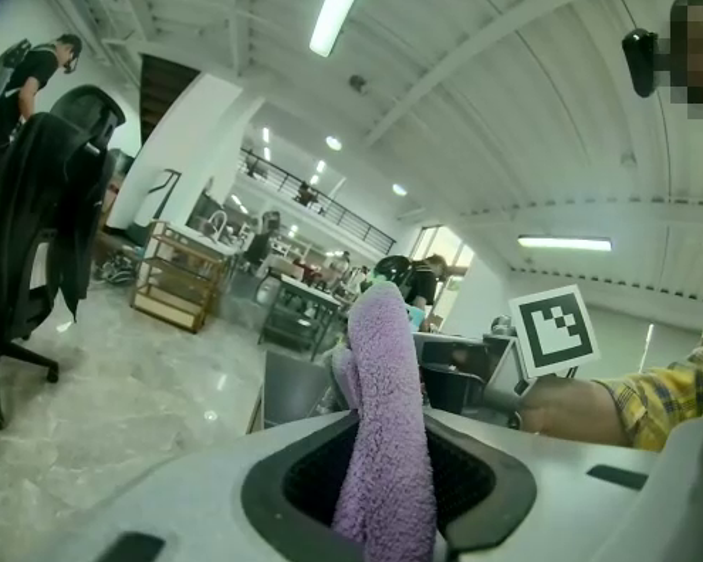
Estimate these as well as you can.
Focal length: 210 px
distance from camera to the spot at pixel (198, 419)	2.9 feet
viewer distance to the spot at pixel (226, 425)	3.2 feet
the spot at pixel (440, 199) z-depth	10.4 feet
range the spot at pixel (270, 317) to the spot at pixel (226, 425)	4.8 feet
